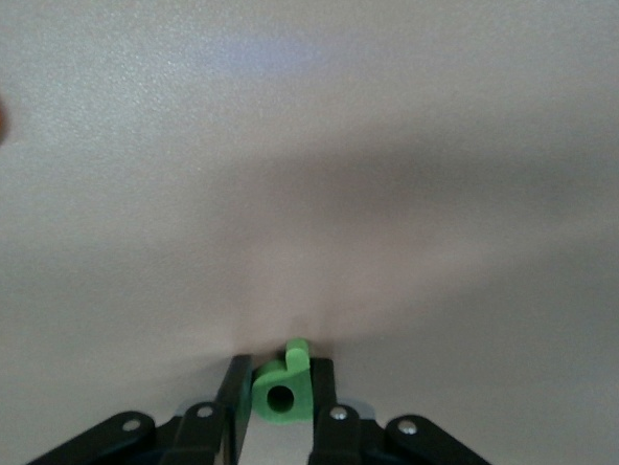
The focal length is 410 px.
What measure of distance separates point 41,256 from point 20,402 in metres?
0.065

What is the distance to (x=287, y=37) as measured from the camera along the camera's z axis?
128 mm

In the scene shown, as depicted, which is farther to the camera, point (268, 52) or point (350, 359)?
point (350, 359)

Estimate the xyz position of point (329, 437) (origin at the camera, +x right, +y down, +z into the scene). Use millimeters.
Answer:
(5, 54, 106)

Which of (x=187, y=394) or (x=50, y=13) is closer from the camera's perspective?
(x=50, y=13)

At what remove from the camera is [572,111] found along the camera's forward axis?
0.131 metres

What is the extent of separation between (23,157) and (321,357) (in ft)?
0.419

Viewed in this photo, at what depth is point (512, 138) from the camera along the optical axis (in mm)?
134

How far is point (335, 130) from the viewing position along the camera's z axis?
0.134m

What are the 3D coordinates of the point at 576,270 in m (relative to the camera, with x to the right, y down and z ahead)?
(0.096, 0.014, 0.144)

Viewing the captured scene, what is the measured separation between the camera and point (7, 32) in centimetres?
13.0

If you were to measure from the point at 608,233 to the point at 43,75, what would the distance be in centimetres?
19.9

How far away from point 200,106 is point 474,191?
3.80 inches

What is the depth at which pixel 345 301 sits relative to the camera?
0.148 meters

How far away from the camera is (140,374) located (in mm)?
158

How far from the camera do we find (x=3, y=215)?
5.66 inches

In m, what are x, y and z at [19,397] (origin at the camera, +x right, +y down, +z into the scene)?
(-0.117, 0.066, 0.161)

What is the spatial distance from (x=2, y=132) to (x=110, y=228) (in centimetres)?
4.7

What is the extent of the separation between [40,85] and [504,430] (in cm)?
21.2

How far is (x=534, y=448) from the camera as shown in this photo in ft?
0.529

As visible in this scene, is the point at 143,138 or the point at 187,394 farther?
the point at 187,394
